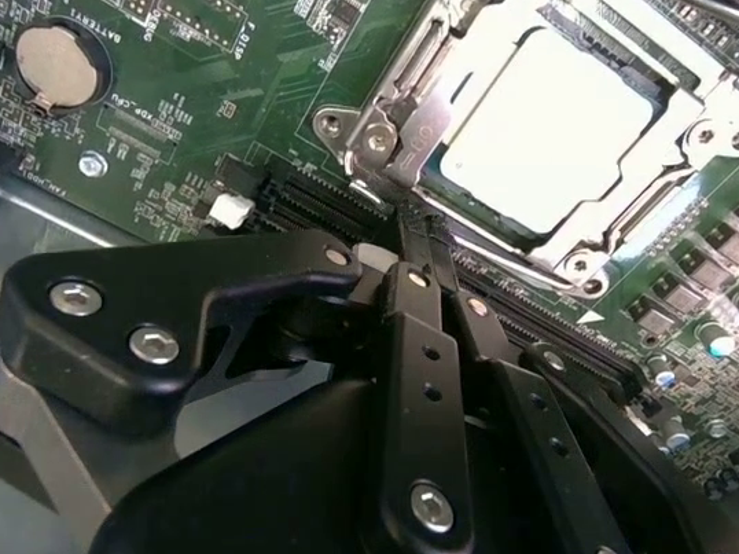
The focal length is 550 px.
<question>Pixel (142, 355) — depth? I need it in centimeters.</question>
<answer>Looks like 6.8 cm.</answer>
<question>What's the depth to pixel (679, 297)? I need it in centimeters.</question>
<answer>It's about 16.2 cm away.</answer>
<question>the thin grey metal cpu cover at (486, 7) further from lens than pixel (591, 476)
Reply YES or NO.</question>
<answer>YES</answer>
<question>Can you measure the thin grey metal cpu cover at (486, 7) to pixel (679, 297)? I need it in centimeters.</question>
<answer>It's about 10.3 cm.</answer>
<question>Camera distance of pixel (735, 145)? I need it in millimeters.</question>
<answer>143 mm from the camera.</answer>
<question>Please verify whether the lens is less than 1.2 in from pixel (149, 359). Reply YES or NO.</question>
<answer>NO</answer>
